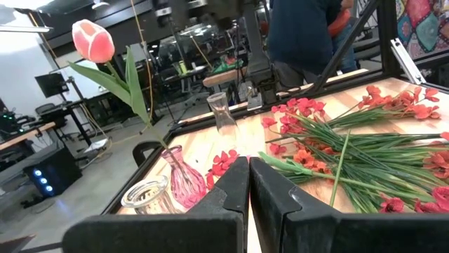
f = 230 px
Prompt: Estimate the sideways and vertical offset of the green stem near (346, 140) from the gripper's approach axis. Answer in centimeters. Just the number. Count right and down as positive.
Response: 18.8, 9.1

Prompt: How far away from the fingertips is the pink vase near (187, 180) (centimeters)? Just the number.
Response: 29.9

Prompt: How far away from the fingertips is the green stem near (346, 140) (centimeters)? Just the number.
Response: 32.5

